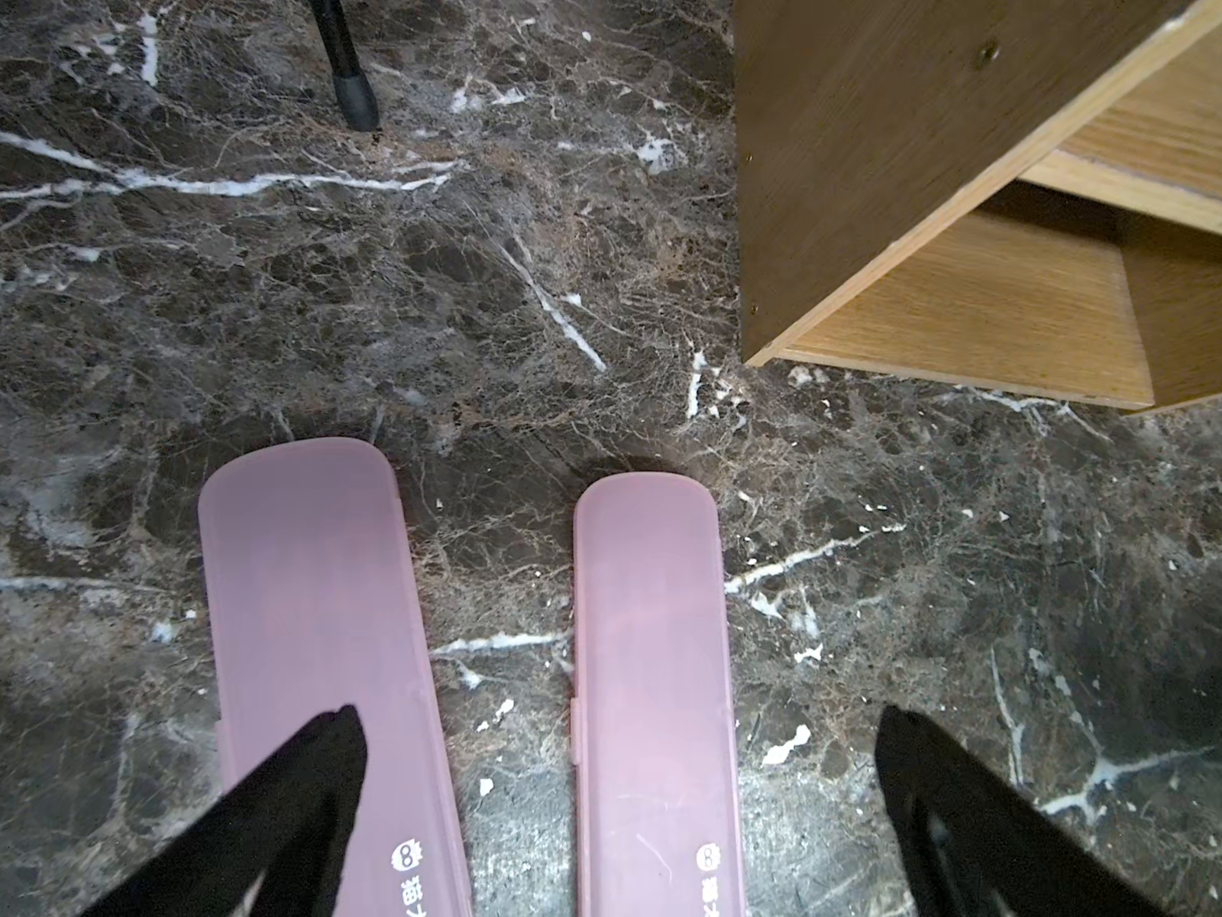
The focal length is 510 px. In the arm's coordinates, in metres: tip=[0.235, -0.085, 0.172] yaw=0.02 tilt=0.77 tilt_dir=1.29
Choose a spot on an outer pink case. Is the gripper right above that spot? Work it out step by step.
Outer pink case: pixel (660, 854)
Going straight down, the gripper lands at: (538, 648)
Error right in the image ≈ 0.053 m
Error up in the image ≈ -0.079 m
Image right, in the arm's axes = (cos(yaw), sin(yaw)) = (cos(0.02), sin(0.02)) = (1.000, 0.020)
Image up, in the arm's axes = (-sin(yaw), cos(yaw)) = (-0.020, 1.000)
Move = error right * image right + error up * image up = 0.053 * (1.000, 0.020) + (-0.079) * (-0.020, 1.000) = (0.055, -0.078) m
Goal = tip + move = (0.235, -0.085) + (0.055, -0.078) = (0.290, -0.163) m
Distance to move = sqrt(0.055^2 + (-0.078)^2) = 0.095 m
Lined up (within 0.02 m)? 0.095 >= 0.02, so no
